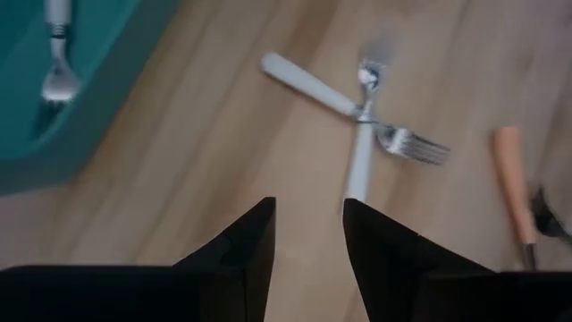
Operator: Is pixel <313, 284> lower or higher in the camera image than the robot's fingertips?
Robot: Pixel <313, 284> is lower in the camera image.
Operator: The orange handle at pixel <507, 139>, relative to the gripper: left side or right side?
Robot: The orange handle at pixel <507, 139>? right.
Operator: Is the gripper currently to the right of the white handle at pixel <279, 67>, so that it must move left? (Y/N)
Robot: Y
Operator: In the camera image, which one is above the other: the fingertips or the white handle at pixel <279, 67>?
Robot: The white handle at pixel <279, 67> appears above the fingertips in the camera image.
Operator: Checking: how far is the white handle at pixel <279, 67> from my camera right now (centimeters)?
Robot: The depth is 23.4 cm.
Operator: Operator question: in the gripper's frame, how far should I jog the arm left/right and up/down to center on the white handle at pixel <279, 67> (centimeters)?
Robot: Move the gripper 1.8 cm to the left and 4.9 cm up.
